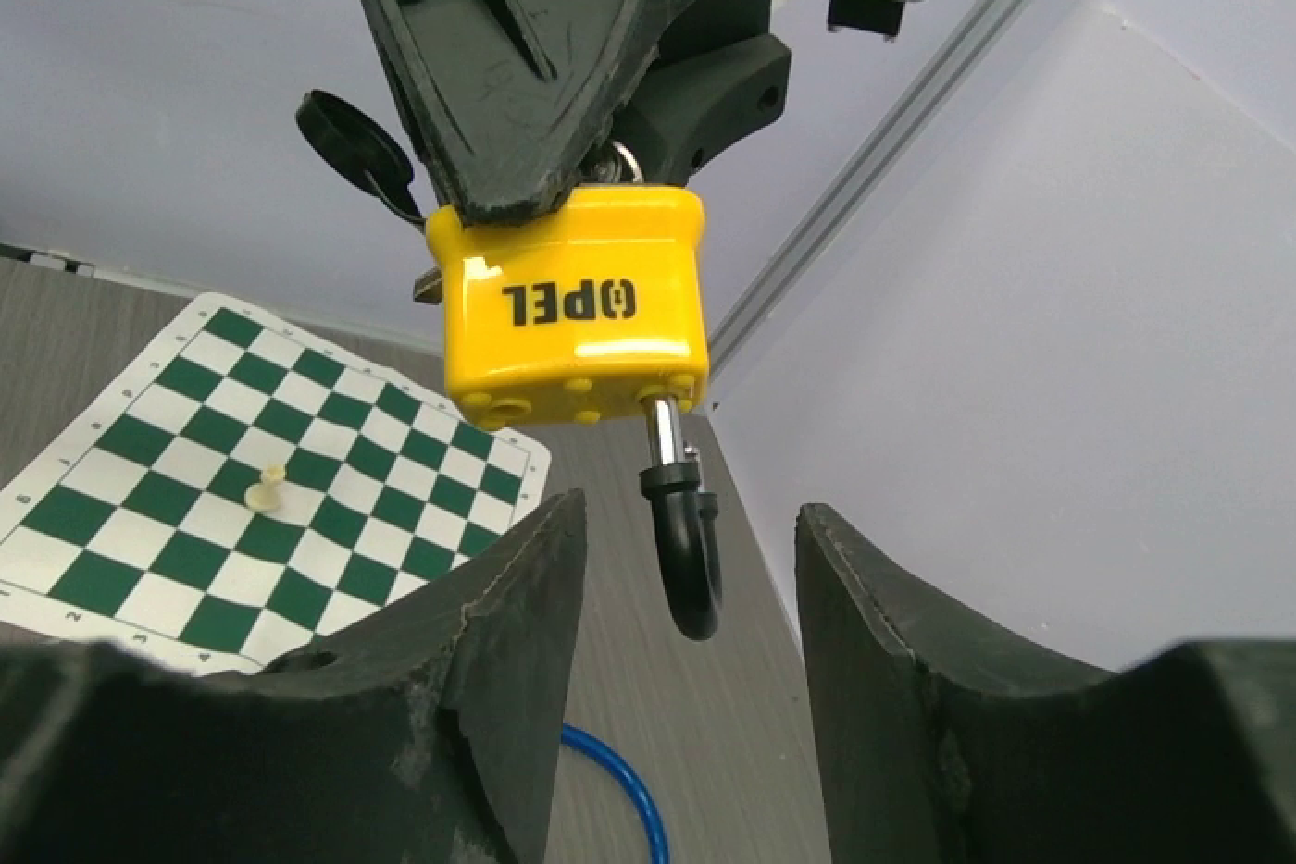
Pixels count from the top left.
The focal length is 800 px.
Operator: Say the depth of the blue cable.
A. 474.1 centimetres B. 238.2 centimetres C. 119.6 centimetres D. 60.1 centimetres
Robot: D
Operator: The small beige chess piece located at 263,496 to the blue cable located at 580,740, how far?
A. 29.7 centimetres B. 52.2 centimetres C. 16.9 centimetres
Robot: A
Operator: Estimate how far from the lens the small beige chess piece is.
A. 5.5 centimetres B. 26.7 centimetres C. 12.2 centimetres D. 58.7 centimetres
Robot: D
